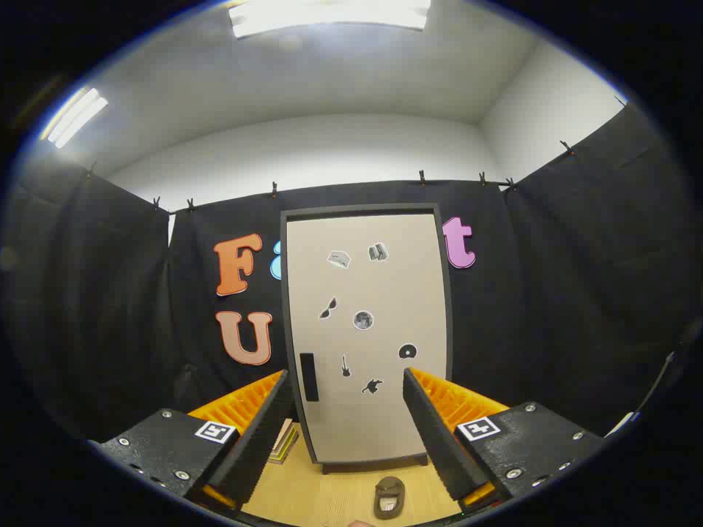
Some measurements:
**Depth estimate for point (311, 274), please. Answer in a sentence.**
As far as I can tell, point (311, 274) is 35.2 cm from the camera.

**Depth estimate for point (195, 329), please. Answer in a sentence.**
As far as I can tell, point (195, 329) is 79.2 cm from the camera.

**Depth estimate for point (313, 167), please. Answer in a sentence.**
As far as I can tell, point (313, 167) is 120.6 cm from the camera.

**Depth estimate for point (243, 134), please. Answer in a sentence.**
As far as I can tell, point (243, 134) is 128.3 cm from the camera.

**Depth estimate for point (358, 246), please. Answer in a sentence.**
As far as I can tell, point (358, 246) is 36.2 cm from the camera.

**Depth estimate for point (395, 260), please. Answer in a sentence.**
As far as I can tell, point (395, 260) is 35.6 cm from the camera.

**Give the depth of point (431, 157) relative to the camera. Tell me briefly.**
The depth of point (431, 157) is 124.9 cm.

**How far does point (311, 274) sit from point (243, 134)? Tell me briefly.**
Going straight from point (243, 134) to point (311, 274) covers 154.3 cm.

